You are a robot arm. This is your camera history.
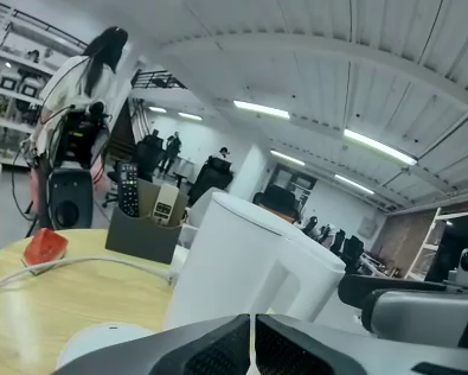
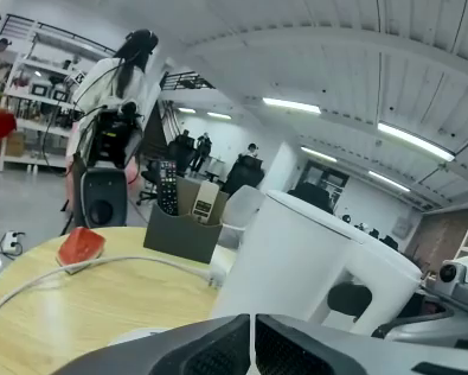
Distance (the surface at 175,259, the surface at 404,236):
5.53 m
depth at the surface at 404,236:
3.35 m
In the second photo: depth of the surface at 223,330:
0.07 m
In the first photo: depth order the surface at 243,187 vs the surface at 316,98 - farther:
The surface at 243,187
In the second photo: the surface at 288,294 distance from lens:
0.14 m
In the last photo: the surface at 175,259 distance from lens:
0.36 m
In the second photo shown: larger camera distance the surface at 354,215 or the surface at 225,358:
The surface at 354,215
